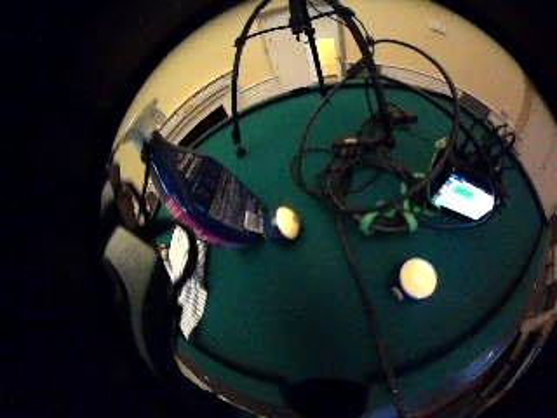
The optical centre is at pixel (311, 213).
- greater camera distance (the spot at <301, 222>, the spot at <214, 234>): The spot at <301, 222>
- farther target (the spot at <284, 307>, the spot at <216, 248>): The spot at <216, 248>
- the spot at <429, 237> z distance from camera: 168 mm
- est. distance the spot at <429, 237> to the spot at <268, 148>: 469 mm
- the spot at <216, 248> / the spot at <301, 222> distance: 213 mm
